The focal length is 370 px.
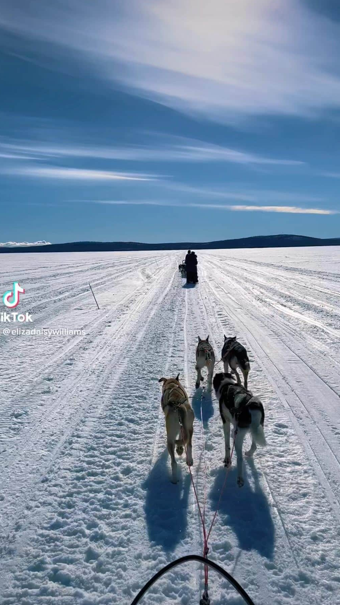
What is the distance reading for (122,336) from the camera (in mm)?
9403

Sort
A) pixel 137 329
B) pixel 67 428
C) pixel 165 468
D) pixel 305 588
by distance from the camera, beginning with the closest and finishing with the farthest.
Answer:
pixel 305 588 < pixel 165 468 < pixel 67 428 < pixel 137 329

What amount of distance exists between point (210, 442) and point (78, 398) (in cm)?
243

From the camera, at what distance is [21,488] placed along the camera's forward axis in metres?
3.78

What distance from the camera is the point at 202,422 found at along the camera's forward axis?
5.13 metres

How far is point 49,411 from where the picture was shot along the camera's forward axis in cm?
553

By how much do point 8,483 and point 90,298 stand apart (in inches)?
480

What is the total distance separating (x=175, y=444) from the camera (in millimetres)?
3808

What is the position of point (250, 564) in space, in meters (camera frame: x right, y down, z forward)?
(0.63, 2.05, 2.83)

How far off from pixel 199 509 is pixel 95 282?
742 inches

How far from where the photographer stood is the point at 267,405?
214 inches

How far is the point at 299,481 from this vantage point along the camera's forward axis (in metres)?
3.74

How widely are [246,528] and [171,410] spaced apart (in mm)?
1234

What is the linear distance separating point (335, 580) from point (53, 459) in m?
3.05

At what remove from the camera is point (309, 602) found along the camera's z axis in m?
2.54

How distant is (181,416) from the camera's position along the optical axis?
3674 millimetres

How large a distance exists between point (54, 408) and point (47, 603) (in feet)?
10.5

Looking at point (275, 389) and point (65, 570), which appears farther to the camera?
point (275, 389)

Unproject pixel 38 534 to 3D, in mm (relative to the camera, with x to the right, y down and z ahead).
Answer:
(-1156, 2039, 3184)

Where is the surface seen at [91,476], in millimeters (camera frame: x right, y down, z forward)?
(-850, 1878, 3928)

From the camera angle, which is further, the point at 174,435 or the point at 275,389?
the point at 275,389

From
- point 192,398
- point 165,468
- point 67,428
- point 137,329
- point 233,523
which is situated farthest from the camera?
point 137,329

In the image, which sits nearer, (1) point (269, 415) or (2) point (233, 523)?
(2) point (233, 523)
